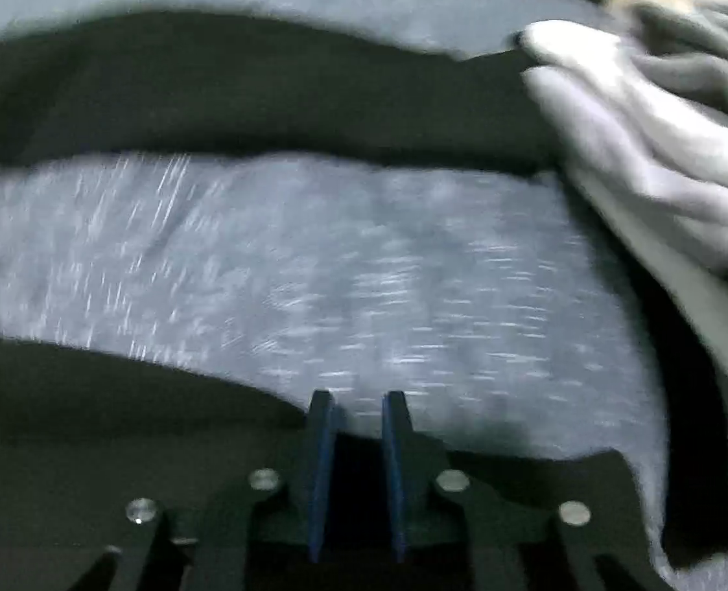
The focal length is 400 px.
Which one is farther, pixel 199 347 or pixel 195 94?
pixel 195 94

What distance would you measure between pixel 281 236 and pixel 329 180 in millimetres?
38

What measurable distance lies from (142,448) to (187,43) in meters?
0.209

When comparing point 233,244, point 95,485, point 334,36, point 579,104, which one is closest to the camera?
point 95,485

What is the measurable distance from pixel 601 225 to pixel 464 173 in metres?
0.090

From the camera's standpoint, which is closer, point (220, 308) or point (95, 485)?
point (95, 485)

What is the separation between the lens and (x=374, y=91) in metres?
0.192

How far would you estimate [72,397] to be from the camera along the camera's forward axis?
0.108 metres

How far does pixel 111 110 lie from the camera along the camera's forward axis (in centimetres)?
15.7

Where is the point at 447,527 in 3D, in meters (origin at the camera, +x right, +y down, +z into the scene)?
(0.017, 0.048, 0.072)

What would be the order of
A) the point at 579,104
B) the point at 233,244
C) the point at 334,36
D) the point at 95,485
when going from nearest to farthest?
the point at 95,485, the point at 233,244, the point at 579,104, the point at 334,36

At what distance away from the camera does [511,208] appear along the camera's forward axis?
194mm

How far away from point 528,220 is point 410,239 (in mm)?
71

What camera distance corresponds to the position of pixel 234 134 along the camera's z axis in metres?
0.168

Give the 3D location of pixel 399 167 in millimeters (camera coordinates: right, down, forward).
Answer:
(17, -63, 189)

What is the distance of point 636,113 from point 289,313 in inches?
6.91

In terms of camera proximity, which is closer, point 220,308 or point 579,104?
point 220,308

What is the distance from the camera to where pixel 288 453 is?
0.095m

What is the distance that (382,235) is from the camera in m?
0.167

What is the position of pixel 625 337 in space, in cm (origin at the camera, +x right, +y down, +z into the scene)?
(12.9, 2.0, 16.6)

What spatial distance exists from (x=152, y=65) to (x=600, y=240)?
0.267 meters

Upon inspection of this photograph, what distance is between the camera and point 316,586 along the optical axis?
3.86 inches

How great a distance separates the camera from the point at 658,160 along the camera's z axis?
5.19 inches
